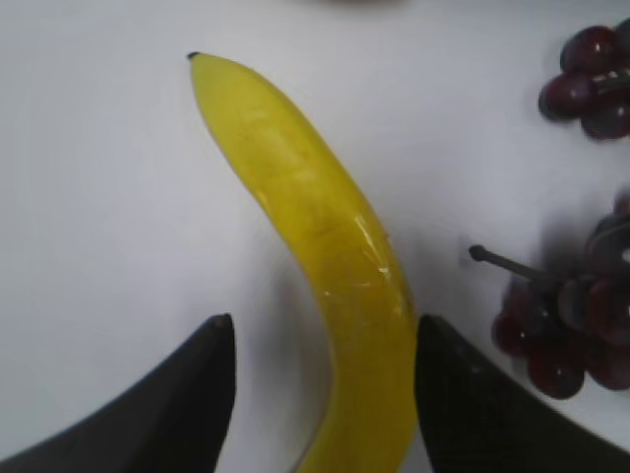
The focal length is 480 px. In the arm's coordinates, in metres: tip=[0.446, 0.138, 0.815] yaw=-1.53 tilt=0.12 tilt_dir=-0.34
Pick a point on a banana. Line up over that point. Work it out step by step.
Banana: pixel (315, 227)
Where the gripper would land: (323, 323)
Offset right in the image ~ -0.002 m
Offset up in the image ~ 0.027 m
Image right, in the arm's axes = (cos(yaw), sin(yaw)) = (cos(-1.53), sin(-1.53)) = (0.041, -0.999)
Image up, in the arm's axes = (-sin(yaw), cos(yaw)) = (0.999, 0.041)
Move = offset right * image right + offset up * image up = -0.002 * (0.041, -0.999) + 0.027 * (0.999, 0.041) = (0.027, 0.003) m
Target = tip + move = (0.446, 0.138) + (0.027, 0.003) = (0.473, 0.141) m
Length of the move = sqrt(0.027**2 + 0.003**2) = 0.027 m
Lined up before moving (within 0.02 m)? 0.027 >= 0.02, so no
